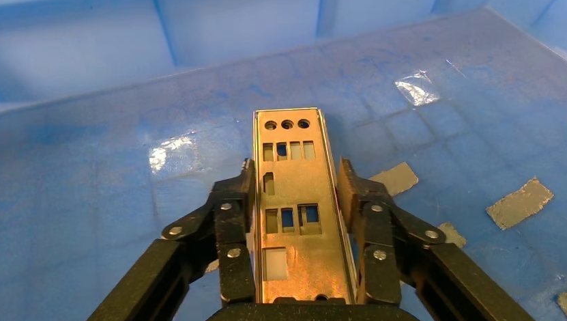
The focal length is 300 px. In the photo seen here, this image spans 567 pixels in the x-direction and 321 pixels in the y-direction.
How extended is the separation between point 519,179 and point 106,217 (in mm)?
245

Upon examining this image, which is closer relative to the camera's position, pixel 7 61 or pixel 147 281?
pixel 147 281

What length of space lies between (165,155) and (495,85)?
25.3 centimetres

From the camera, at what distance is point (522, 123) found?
211 mm

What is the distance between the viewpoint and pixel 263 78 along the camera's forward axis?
23.0cm

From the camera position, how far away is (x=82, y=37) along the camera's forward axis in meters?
0.186

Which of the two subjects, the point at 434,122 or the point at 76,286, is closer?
the point at 76,286

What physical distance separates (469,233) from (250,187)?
12.3cm

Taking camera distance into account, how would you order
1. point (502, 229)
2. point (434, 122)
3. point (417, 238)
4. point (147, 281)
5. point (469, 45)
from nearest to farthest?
point (147, 281)
point (417, 238)
point (502, 229)
point (434, 122)
point (469, 45)

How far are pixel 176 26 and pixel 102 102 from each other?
7.6cm

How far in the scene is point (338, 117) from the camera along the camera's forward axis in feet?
0.687

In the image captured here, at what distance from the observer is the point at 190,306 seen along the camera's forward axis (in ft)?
0.467

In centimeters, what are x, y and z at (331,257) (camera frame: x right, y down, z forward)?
(2.2, 4.5, 13.7)

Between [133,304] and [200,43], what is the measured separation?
0.190m

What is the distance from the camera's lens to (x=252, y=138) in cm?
19.5

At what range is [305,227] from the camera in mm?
148

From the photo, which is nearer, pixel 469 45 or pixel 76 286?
pixel 76 286

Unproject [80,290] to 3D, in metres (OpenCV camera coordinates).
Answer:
(-0.097, 0.062, 0.140)

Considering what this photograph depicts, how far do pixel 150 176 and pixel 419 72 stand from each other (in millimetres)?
216

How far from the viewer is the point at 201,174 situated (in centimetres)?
17.9

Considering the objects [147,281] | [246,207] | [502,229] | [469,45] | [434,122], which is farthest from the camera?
[469,45]

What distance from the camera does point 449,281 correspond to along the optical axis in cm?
8.8

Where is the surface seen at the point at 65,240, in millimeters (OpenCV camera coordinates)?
(-115, 42, 154)
